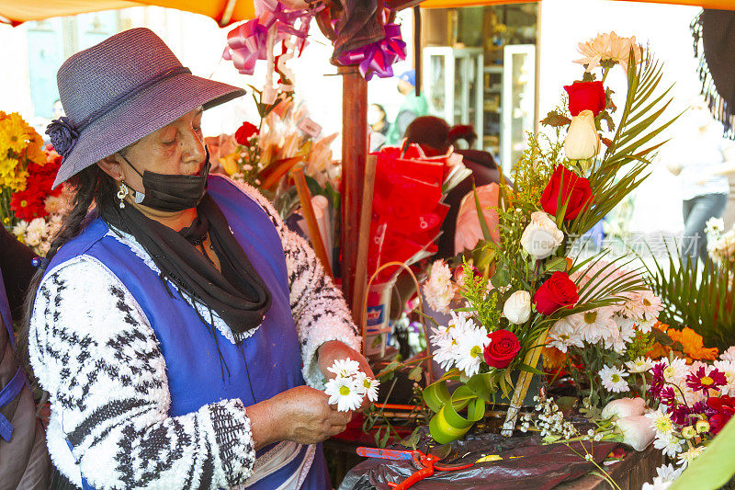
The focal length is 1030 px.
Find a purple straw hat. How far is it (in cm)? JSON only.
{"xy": [123, 97], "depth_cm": 172.0}
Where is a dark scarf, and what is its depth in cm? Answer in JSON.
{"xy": [197, 267], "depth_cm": 174.6}
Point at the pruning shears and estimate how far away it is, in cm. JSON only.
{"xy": [417, 461], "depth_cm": 167.3}
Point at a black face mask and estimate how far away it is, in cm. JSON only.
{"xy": [172, 188], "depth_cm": 172.9}
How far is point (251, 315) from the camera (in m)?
1.731
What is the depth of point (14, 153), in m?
2.455
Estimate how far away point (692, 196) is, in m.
3.458
